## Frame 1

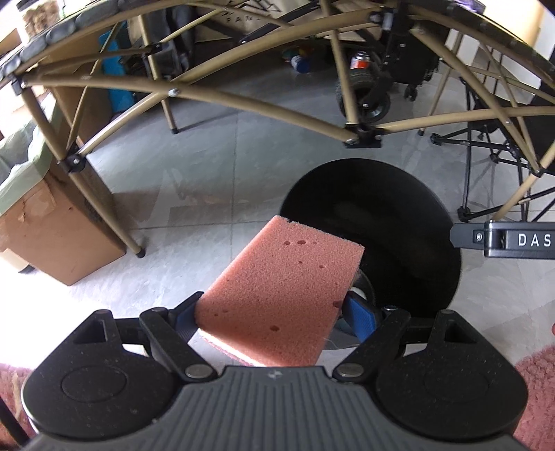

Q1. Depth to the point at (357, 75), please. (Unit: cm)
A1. 65.3 centimeters

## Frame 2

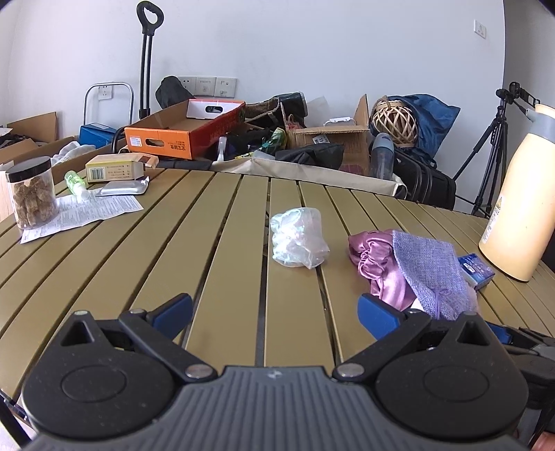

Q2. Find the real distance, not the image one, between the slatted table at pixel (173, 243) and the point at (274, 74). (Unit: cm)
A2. 92.6 centimeters

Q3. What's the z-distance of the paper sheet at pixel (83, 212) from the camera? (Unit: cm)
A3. 32.6 centimeters

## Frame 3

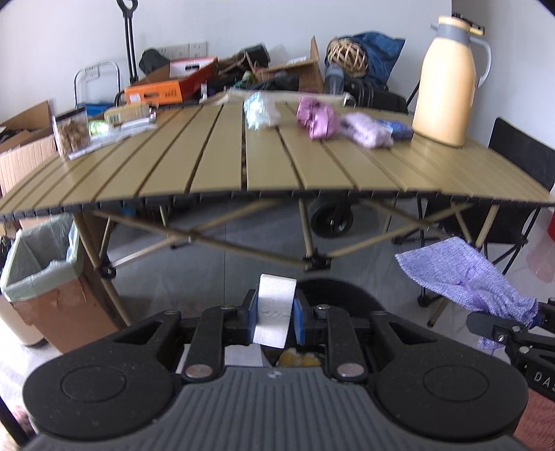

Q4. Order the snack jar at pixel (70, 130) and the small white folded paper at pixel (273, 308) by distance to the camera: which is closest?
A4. the small white folded paper

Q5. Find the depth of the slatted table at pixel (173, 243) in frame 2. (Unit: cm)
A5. 29.9 centimeters

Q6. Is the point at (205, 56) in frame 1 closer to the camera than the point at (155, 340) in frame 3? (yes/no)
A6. no

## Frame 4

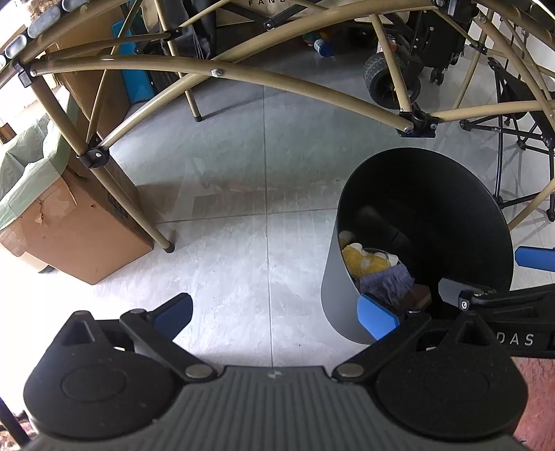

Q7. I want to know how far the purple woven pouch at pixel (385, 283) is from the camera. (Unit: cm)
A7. 38.4 centimeters

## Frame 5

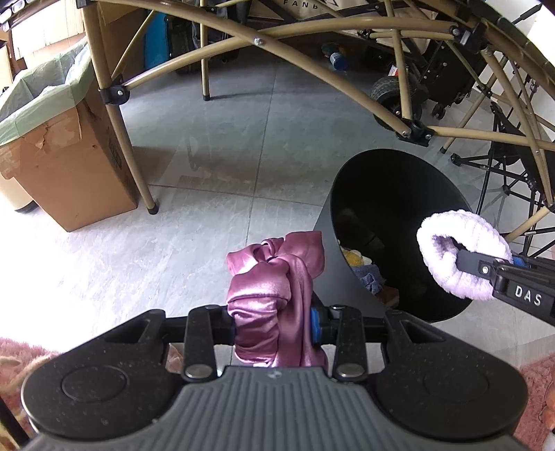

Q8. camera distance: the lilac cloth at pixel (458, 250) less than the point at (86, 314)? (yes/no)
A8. yes

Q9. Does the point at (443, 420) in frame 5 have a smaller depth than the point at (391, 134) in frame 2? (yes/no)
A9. yes

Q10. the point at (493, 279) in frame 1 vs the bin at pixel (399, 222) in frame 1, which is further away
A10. the point at (493, 279) in frame 1

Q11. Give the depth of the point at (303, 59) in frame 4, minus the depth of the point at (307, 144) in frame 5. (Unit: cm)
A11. 18.0 centimeters

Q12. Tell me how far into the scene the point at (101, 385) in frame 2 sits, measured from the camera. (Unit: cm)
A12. 4.4 centimeters

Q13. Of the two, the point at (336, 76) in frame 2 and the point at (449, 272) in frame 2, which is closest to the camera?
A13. the point at (449, 272) in frame 2

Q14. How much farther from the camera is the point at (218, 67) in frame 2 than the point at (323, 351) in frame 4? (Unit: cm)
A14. 47.7 centimeters

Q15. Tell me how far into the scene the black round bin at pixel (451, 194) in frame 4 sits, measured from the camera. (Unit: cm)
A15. 29.2 centimeters

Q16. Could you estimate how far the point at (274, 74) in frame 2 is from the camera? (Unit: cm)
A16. 93.4 centimeters

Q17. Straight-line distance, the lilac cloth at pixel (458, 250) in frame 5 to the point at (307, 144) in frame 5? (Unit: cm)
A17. 55.7 centimeters

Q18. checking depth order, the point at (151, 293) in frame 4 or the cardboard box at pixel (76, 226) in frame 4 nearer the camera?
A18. the cardboard box at pixel (76, 226) in frame 4

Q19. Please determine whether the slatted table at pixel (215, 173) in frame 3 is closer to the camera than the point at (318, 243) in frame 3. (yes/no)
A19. yes

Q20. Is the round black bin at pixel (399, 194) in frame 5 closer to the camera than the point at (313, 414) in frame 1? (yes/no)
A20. no

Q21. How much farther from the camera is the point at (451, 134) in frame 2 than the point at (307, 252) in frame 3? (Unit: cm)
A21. 52.3 centimeters

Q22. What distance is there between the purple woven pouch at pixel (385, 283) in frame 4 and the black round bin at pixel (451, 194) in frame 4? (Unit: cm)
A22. 17.3 centimeters

